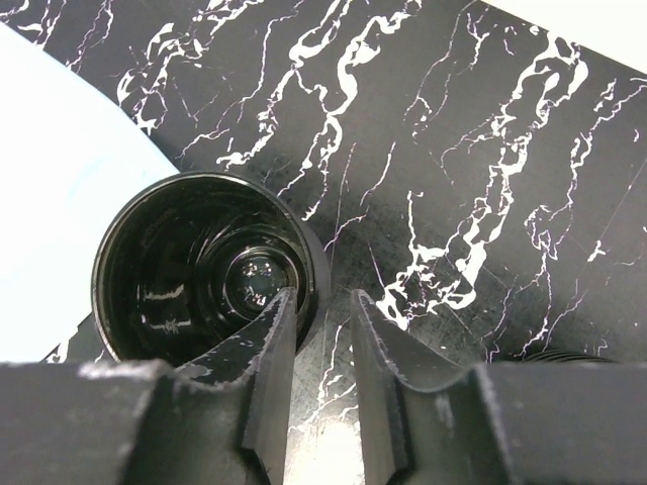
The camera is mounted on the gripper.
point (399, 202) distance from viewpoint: 29.2 cm
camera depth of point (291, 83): 31.1 cm
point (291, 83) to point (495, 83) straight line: 15.5 cm
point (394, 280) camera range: 28.6 cm
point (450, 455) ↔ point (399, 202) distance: 25.9 cm
